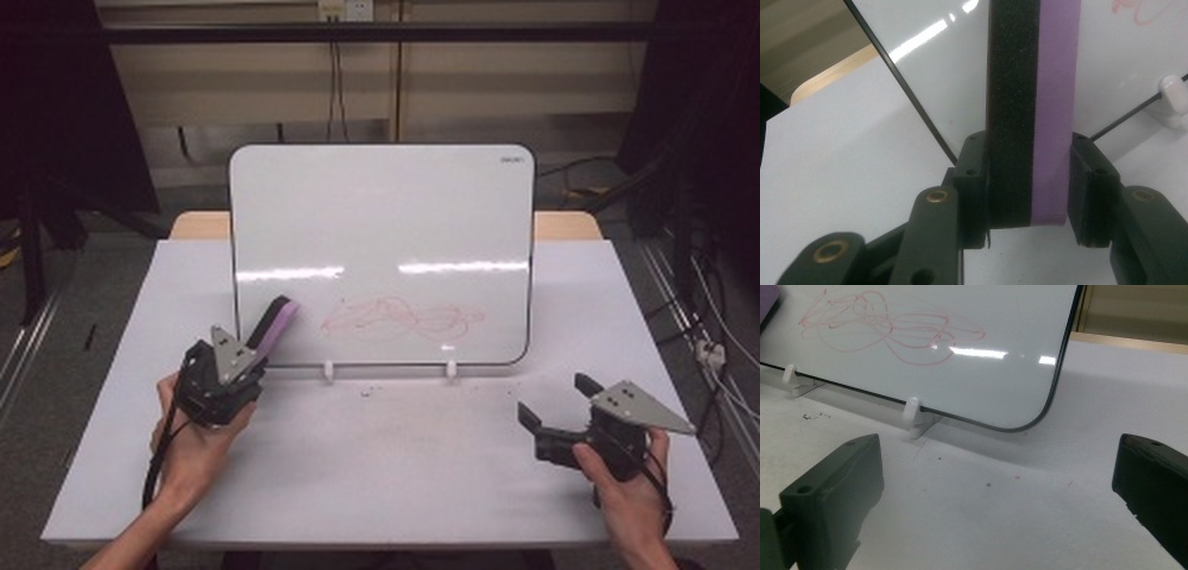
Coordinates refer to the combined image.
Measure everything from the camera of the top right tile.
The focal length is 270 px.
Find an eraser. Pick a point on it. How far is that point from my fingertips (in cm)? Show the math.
Where the fingertips would meet: pixel (1022, 154), depth ≈ 11.4 cm
Eraser: pixel (1033, 99), depth ≈ 8.5 cm
Ahead = object depth - fingertip depth = 8.5 - 11.4 = -2.9 cm
Right of the fingertips ≈ 0.1 cm
Down from the fingertips ≈ -1.9 cm
Total distance = √(ahead² + right² + down²) = √((-2.9)² + 0.1² + (-1.9)²) = 3.5 cm
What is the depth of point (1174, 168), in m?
0.153
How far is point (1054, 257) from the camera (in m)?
0.147
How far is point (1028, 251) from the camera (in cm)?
15.3
